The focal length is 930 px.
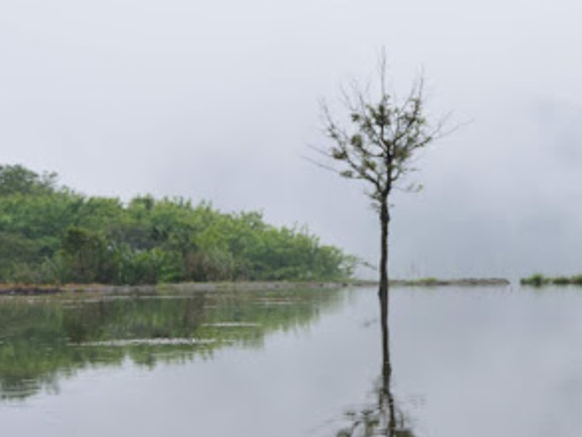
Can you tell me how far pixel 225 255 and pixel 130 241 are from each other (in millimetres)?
10823

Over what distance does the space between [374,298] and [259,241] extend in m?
28.5

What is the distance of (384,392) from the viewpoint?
24.8ft

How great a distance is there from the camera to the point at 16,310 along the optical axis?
22.8 meters

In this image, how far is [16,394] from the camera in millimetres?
8052

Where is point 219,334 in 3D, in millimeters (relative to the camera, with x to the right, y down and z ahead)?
(-1044, 1718, 13794)

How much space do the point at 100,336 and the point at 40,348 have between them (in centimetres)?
175

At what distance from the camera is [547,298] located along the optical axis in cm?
2486

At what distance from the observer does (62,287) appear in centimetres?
3756

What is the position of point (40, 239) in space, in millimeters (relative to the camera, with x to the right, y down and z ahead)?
(-13760, 1207, 53017)

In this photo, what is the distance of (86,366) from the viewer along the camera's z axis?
9.92 m

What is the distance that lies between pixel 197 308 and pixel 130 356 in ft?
38.1

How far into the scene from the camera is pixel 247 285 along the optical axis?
41.0 m

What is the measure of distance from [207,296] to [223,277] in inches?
517

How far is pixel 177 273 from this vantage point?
142 ft

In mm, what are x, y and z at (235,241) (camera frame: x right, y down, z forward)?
(-3325, 1417, 56912)

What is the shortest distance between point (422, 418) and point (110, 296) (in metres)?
26.4

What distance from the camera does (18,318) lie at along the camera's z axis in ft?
63.3
